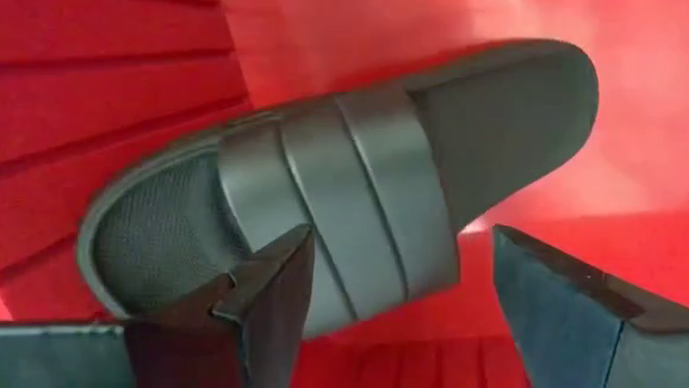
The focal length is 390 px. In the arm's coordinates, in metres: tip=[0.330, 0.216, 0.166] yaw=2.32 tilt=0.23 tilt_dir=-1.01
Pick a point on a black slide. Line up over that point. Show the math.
Black slide: pixel (348, 185)
Where the gripper would land: (441, 137)
Offset right in the picture ~ -0.025 m
Offset up in the picture ~ 0.007 m (as if seen from straight overhead; perspective puts the point's pixel below the landing spot)
Picture right, in the arm's axes = (cos(yaw), sin(yaw)) = (cos(2.32), sin(2.32)) = (-0.681, 0.732)
Picture up, in the arm's axes = (-sin(yaw), cos(yaw)) = (-0.732, -0.681)
Move = offset right * picture right + offset up * picture up = -0.025 * (-0.681, 0.732) + 0.007 * (-0.732, -0.681) = (0.012, -0.023) m
New position = tip + move = (0.330, 0.216) + (0.012, -0.023) = (0.342, 0.193) m
Length of the move = sqrt(0.012**2 + (-0.023)**2) = 0.026 m
Lined up before moving (within 0.02 m)? 0.026 >= 0.02, so no
